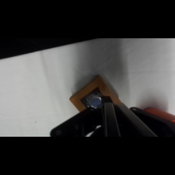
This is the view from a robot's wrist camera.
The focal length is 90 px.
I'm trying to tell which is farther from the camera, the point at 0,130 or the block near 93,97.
The point at 0,130.
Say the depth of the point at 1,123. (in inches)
10.8 inches.
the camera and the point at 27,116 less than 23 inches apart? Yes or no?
Yes.
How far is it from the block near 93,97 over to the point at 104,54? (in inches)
4.2 inches.
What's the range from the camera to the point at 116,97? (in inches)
8.2 inches.
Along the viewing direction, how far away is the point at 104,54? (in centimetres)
22.5 centimetres.
